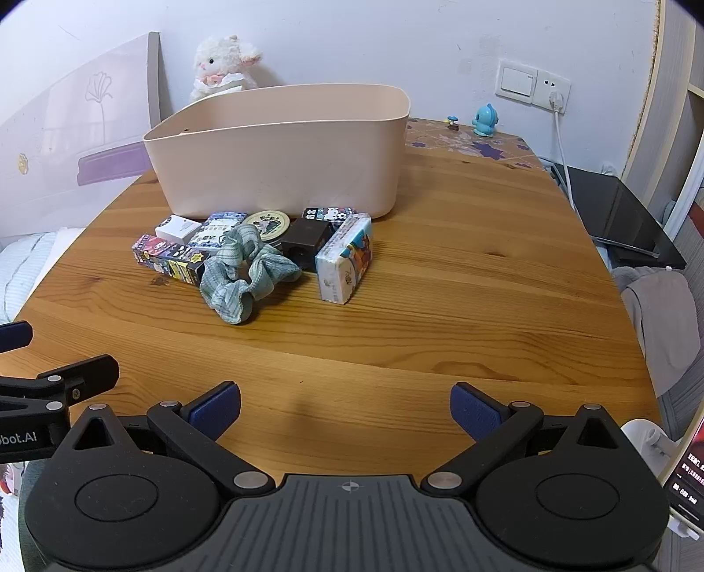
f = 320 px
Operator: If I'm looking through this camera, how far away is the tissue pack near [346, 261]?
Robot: Around 246mm.
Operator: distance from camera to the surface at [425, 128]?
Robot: Around 573mm.
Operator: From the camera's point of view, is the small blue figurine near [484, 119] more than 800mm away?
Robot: No.
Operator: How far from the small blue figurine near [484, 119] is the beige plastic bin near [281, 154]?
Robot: Around 485mm.
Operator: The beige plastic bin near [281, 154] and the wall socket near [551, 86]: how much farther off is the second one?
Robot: Around 209mm.
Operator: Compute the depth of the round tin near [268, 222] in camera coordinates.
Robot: Around 315mm.
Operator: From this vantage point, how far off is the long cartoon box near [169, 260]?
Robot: Around 280mm.
